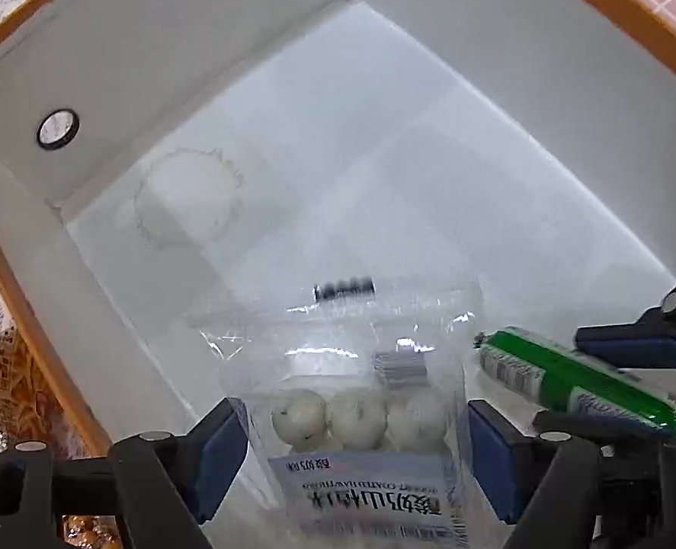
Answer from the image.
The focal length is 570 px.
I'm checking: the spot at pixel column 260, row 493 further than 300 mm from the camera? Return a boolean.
false
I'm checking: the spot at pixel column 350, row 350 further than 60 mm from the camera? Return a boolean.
true
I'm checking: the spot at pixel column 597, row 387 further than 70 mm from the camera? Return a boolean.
true
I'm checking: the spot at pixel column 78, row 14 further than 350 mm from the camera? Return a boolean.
false
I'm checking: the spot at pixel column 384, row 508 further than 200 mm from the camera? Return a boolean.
false
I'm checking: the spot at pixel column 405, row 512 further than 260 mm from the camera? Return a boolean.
false
